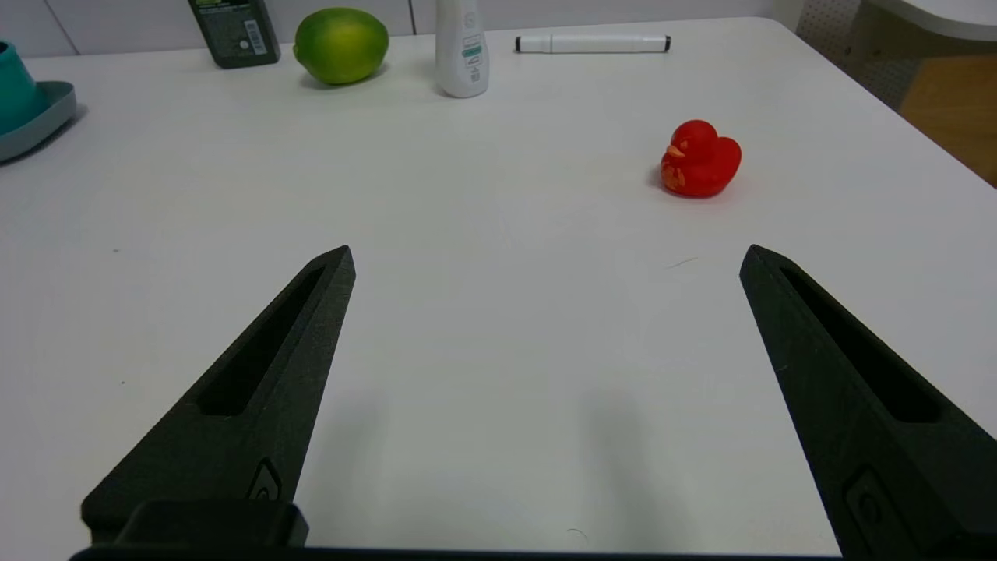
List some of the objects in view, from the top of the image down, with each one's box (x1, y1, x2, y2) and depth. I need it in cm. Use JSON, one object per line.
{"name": "white plastic bottle", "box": [435, 0, 489, 97], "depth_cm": 42.1}
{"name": "white marker", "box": [516, 34, 671, 53], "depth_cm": 50.3}
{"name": "gray saucer", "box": [0, 81, 76, 162], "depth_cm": 43.7}
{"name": "red rubber duck", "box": [661, 120, 742, 197], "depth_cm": 29.4}

